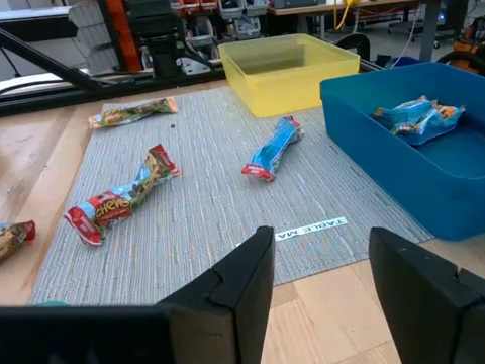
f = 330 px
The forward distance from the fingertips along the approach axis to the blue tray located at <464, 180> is 118 millimeters.
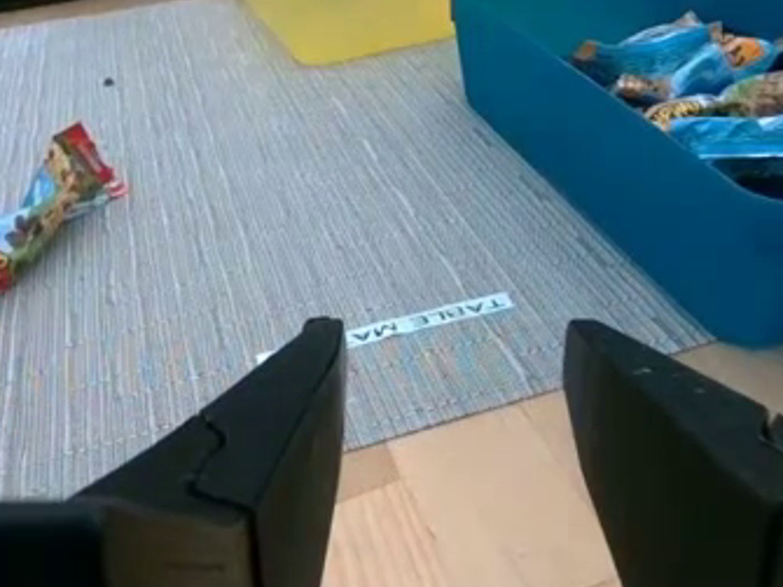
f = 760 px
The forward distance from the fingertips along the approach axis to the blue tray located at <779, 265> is 124 millimeters.
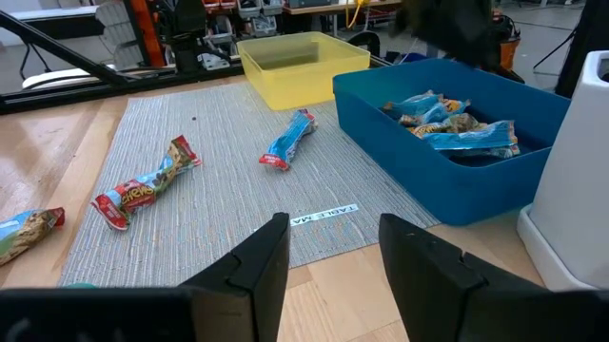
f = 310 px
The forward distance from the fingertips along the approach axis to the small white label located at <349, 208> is 169 millimeters.
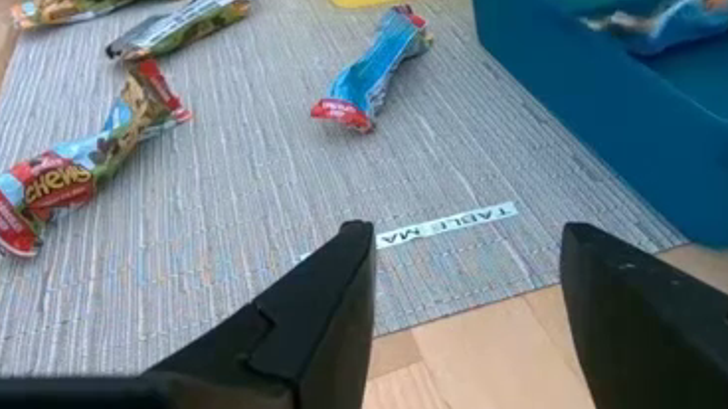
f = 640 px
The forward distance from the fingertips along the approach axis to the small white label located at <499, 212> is 175 millimeters.
